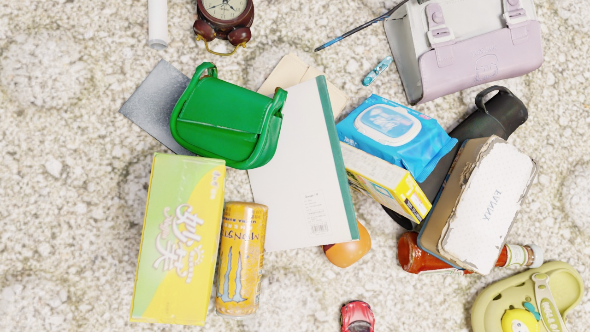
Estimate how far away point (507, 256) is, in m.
0.577
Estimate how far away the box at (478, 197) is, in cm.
54.6
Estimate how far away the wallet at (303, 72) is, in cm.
61.2
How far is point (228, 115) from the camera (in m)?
0.506
